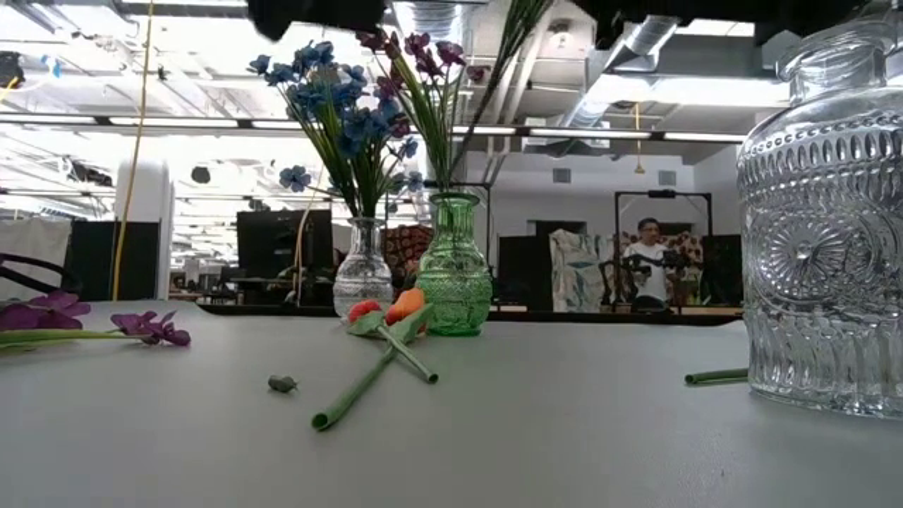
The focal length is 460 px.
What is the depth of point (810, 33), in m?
0.415
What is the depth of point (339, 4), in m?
0.334
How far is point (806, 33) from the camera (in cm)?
41.6
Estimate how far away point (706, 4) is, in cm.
39.1
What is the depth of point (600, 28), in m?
0.490
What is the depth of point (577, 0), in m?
0.421
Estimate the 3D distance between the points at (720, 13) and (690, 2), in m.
0.032
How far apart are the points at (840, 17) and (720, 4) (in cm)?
10.4
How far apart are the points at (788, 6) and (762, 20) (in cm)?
2.4
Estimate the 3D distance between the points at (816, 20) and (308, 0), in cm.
42.5
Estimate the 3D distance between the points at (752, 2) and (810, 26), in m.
0.068
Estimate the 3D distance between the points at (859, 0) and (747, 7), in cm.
8.1
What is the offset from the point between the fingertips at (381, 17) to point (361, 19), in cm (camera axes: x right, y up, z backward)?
-1.6, 0.4, -0.9
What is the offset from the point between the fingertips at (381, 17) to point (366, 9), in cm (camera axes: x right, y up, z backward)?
-0.8, -0.3, 1.7
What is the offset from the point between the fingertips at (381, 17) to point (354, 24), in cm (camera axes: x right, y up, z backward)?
-2.1, -0.1, -0.8
